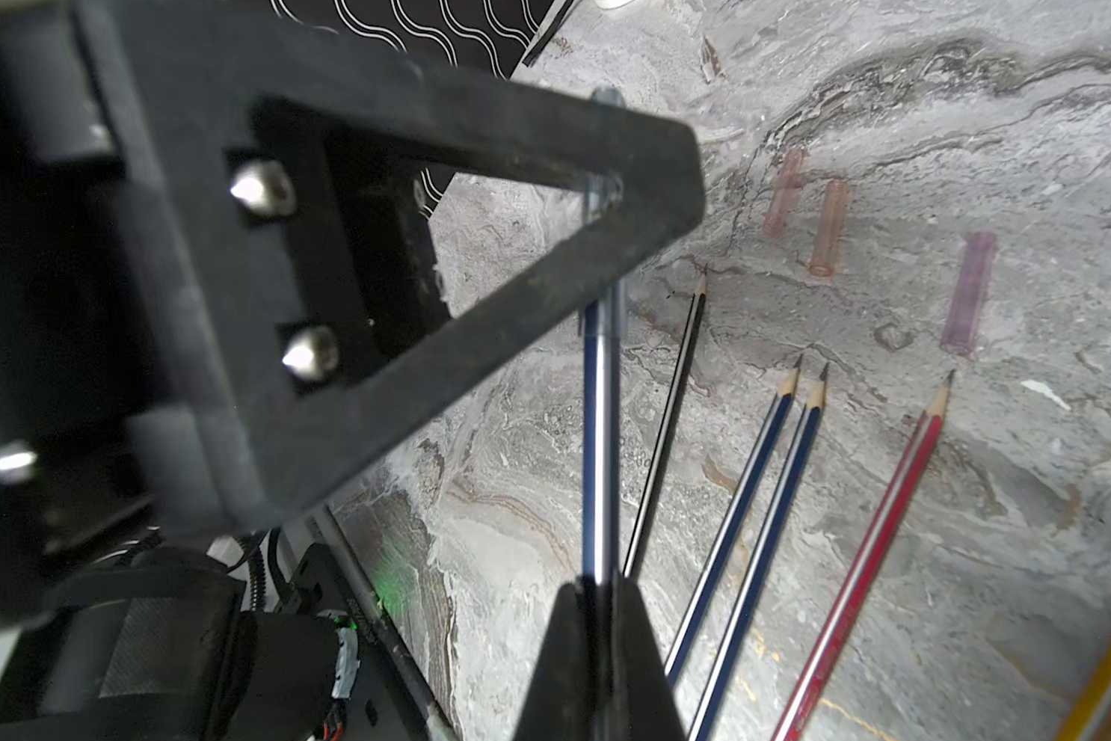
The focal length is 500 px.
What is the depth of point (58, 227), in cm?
5.9
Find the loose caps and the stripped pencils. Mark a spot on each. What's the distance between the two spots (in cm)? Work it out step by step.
Loose caps: pixel (968, 294), depth ≈ 19.7 cm
Stripped pencils: pixel (739, 511), depth ≈ 21.1 cm
Difference across the image ≈ 12.1 cm
Depth difference = 21.1 − 19.7 = 1.4 cm
Straight-line distance = √(difference across the image² + depth difference²) = √(12.1² + 1.4²) = 12.2 cm
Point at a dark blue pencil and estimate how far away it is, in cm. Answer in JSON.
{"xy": [598, 435], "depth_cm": 9.9}
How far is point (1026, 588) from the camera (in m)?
0.154
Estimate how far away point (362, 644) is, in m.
0.307
